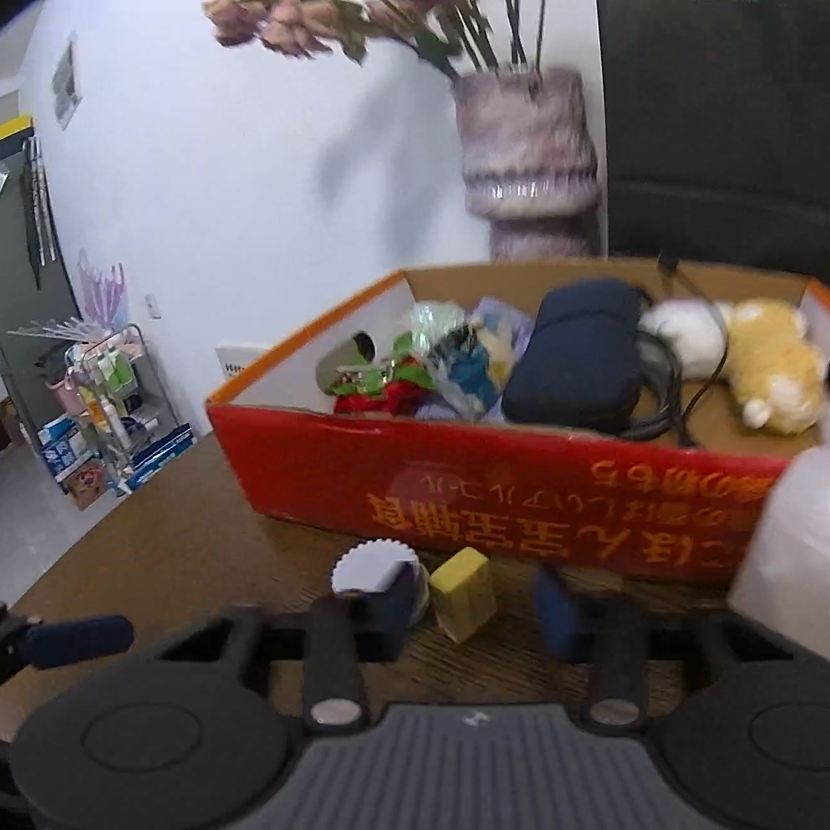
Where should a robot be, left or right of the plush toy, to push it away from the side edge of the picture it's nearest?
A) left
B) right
B)
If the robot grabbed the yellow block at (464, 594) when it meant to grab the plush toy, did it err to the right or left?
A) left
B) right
A)
